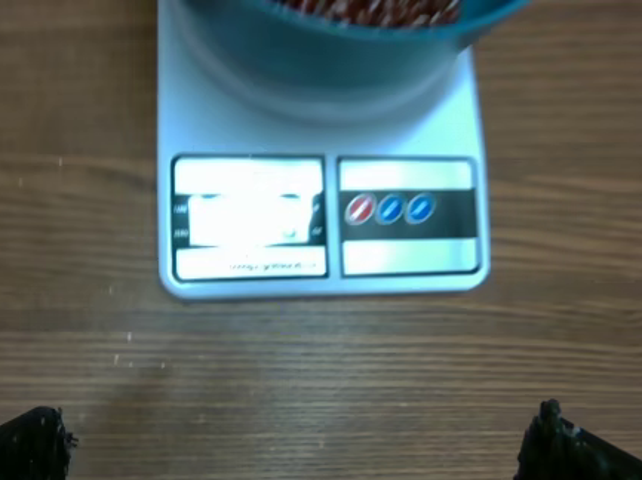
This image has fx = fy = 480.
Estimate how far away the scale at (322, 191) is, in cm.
22.5
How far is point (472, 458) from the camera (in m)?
0.226
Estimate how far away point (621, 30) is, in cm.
28.9
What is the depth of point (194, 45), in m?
0.205
